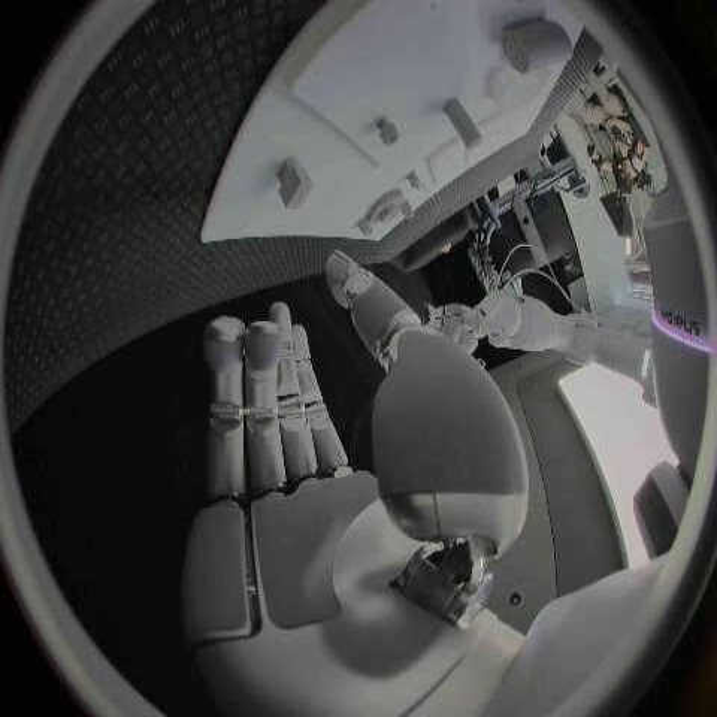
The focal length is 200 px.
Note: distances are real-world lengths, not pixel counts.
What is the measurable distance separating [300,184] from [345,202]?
12.2cm

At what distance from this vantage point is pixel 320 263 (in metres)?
0.363

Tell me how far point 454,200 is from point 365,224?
39.0 centimetres

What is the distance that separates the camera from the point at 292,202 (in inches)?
4.74

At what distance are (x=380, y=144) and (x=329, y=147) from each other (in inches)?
1.68

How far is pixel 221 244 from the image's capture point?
0.490ft

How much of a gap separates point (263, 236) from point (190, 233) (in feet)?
0.252

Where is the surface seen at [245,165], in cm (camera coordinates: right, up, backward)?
(-6.9, 9.9, -9.5)

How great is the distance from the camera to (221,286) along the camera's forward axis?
0.659 ft

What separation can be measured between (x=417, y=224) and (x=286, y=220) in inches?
18.74

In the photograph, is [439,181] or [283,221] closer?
[283,221]

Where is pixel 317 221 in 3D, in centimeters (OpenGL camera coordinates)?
(-4.3, 13.0, -21.9)

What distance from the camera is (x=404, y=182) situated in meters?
0.242

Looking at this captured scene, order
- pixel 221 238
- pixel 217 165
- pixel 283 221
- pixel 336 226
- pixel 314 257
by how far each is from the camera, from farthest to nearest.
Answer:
pixel 314 257 > pixel 336 226 > pixel 283 221 > pixel 221 238 > pixel 217 165

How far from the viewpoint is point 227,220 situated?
12.7 centimetres

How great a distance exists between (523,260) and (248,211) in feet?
4.533

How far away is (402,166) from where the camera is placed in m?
0.199

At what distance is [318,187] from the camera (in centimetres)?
16.2

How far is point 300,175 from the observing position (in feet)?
0.367

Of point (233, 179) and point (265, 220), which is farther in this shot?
point (265, 220)

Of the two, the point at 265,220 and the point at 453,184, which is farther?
the point at 453,184

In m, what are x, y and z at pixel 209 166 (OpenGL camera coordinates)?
(-0.091, 0.097, -0.085)

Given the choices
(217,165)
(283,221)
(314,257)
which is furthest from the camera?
(314,257)
